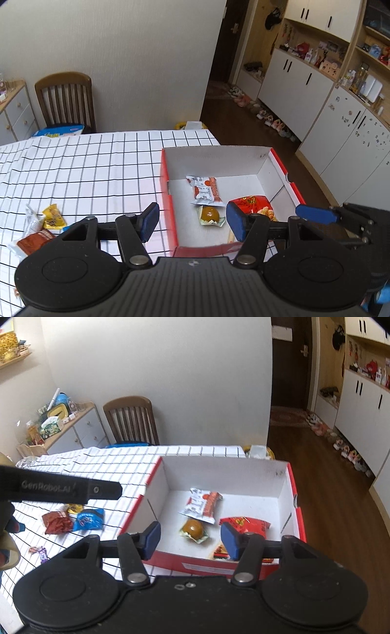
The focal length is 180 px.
**Question:** So how far away from us is the red-and-white cardboard box at (168, 195) in this picture?
**Answer:** The distance from the camera to the red-and-white cardboard box at (168, 195) is 11.6 inches.

**Question:** What depth would a depth sensor at the camera report for the wooden chair at (67, 100)?
**Answer:** The distance between the camera and the wooden chair at (67, 100) comes out to 36.0 inches.

**Question:** Tell me how far into the scene the red snack bag at (254, 204) sits, measured from the camera.
**Answer:** Along the camera's viewing axis, the red snack bag at (254, 204) is 14.3 inches out.

**Question:** How much distance separates the camera from the yellow packet at (54, 217)?
**Answer:** The yellow packet at (54, 217) sits 11.1 inches from the camera.

**Question:** When you look at this picture and think about how far things are from the camera, which would you say is nearer, the white-and-orange packet at (206, 191) or the point at (250, 26)?
**Answer:** Looking at the white-and-orange packet at (206, 191) and the point at (250, 26), what sits nearer the lens is the white-and-orange packet at (206, 191).

